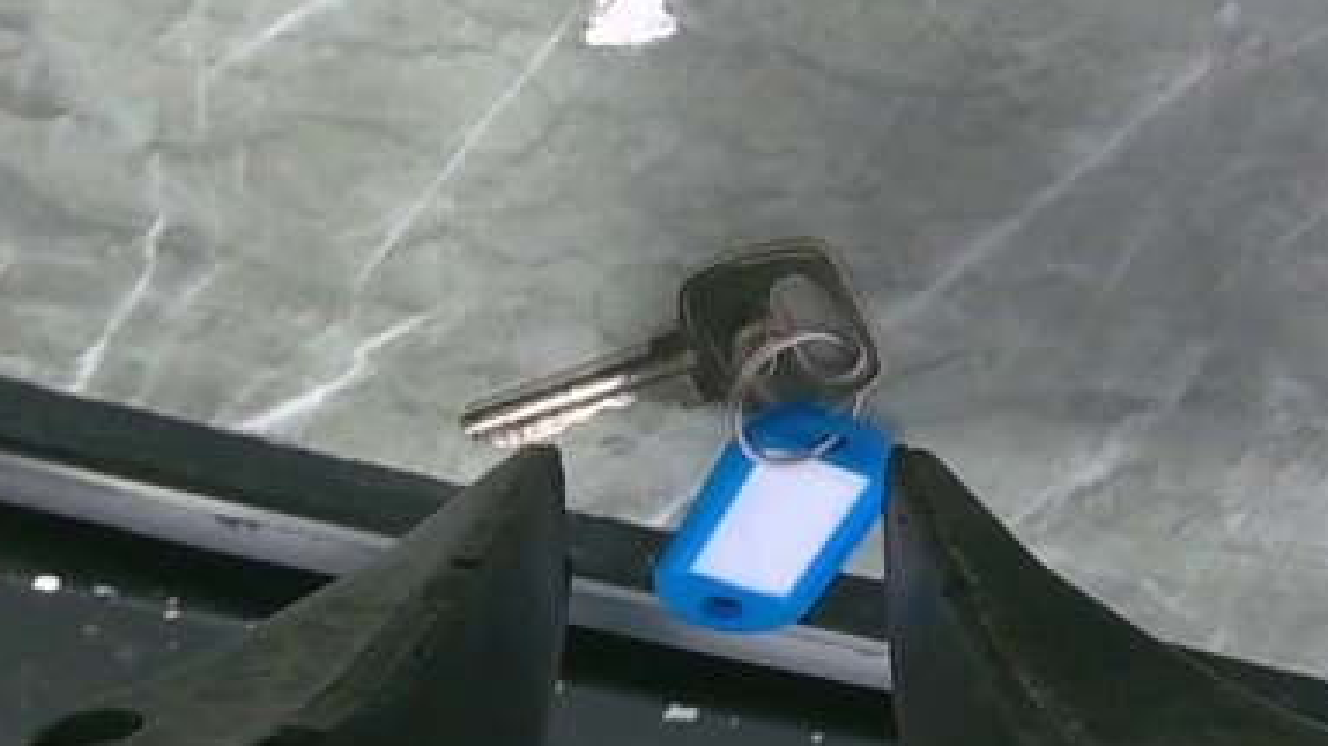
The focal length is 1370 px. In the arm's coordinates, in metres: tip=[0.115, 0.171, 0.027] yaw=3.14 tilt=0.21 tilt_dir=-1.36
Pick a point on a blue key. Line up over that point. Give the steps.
Blue key: pixel (768, 536)
Spot straight below the gripper: (730, 382)
Gap right in the image ≈ 0.005 m
Gap up in the image ≈ -0.028 m
Image right, in the arm's axes = (cos(yaw), sin(yaw)) = (cos(3.14), sin(3.14)) = (-1.000, 0.002)
Image up, in the arm's axes = (-sin(yaw), cos(yaw)) = (-0.002, -1.000)
Move = gap right × image right + gap up × image up = 0.005 × (-1.000, 0.002) + (-0.028) × (-0.002, -1.000) = (-0.005, 0.028) m
Target = tip + move = (0.115, 0.171) + (-0.005, 0.028) = (0.110, 0.199) m
Length of the move = √((-0.005)² + 0.028²) = 0.028 m
Lined up to begin with (within 0.02 m)? 0.028 ≥ 0.02, so no
